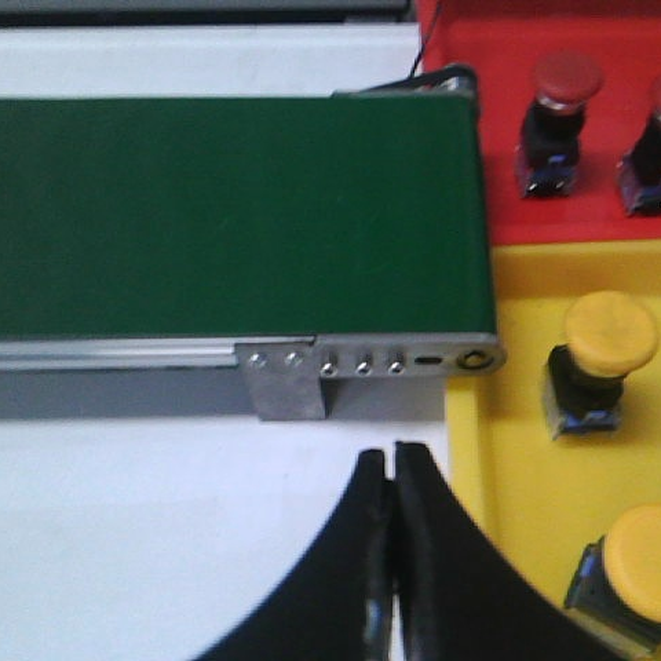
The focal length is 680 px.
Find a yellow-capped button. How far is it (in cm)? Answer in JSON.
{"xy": [610, 331], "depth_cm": 27.3}
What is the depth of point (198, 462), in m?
0.328
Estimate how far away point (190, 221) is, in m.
0.318
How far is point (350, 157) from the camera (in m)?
0.341
